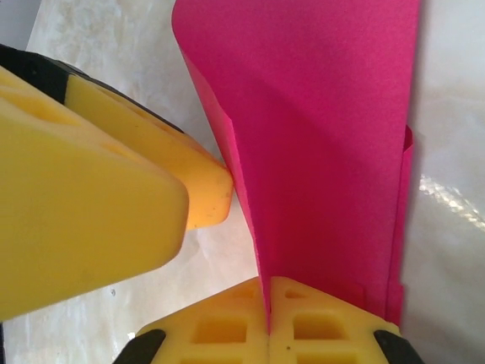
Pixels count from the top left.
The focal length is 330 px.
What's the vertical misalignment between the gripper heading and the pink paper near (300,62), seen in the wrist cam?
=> Target offset 5.7 centimeters up.
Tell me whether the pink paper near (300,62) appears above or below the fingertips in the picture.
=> In the picture, the pink paper near (300,62) is above the fingertips.
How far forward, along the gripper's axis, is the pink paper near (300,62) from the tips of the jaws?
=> 4.1 centimeters or so.
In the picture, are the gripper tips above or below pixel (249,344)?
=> The gripper tips appear above pixel (249,344) in the picture.
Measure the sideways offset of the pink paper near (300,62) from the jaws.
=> It comes to 0.9 centimeters right.
